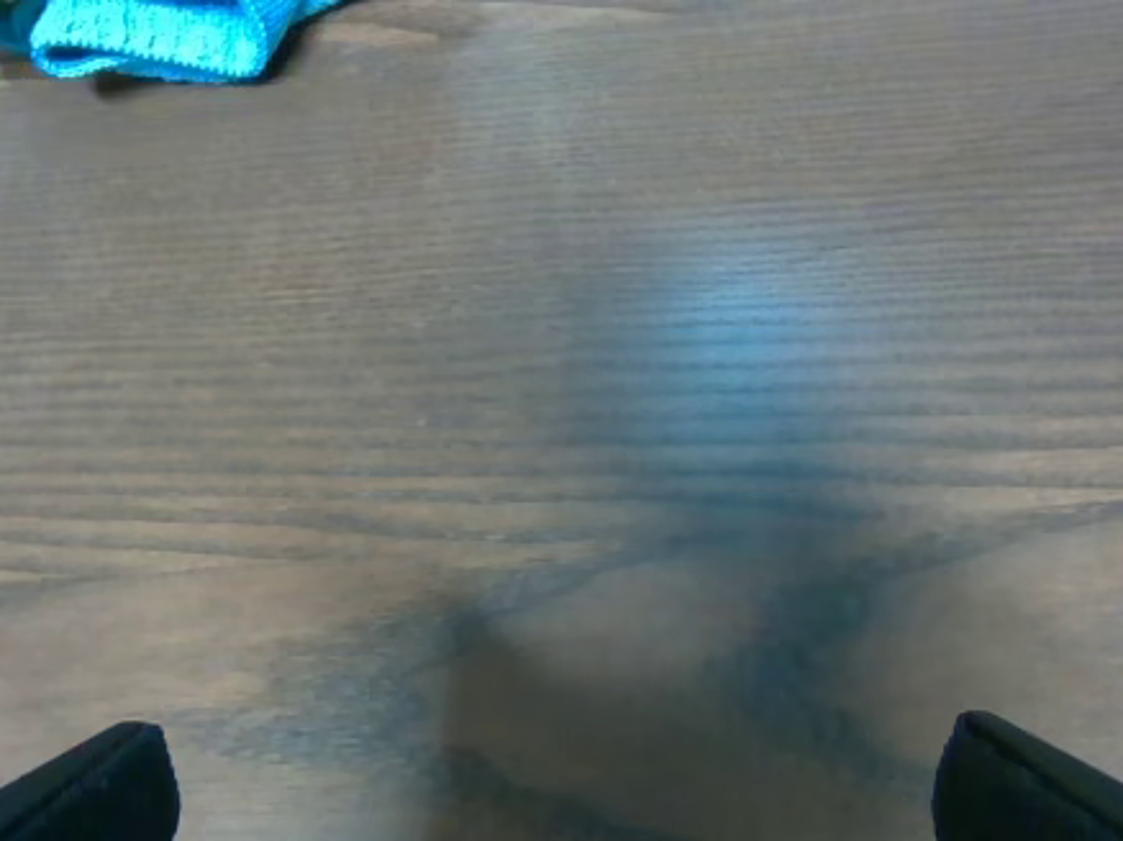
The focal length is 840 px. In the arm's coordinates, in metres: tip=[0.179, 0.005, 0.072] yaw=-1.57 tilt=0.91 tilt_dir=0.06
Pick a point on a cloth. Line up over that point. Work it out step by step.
Cloth: pixel (170, 39)
Where the gripper would land: (568, 806)
Offset right in the picture ≈ -0.119 m
Offset up in the picture ≈ 0.216 m
Picture right, in the arm's axes = (cos(yaw), sin(yaw)) = (cos(-1.57), sin(-1.57)) = (0.001, -1.000)
Picture up, in the arm's axes = (-sin(yaw), cos(yaw)) = (1.000, 0.001)
Move = offset right × picture right + offset up × picture up = -0.119 × (0.001, -1.000) + 0.216 × (1.000, 0.001) = (0.216, 0.119) m
Goal = tip + move = (0.179, 0.005) + (0.216, 0.119) = (0.395, 0.124) m
Length of the move = √(0.216² + 0.119²) = 0.247 m
Lined up before moving (within 0.02 m)? 0.247 ≥ 0.02, so no
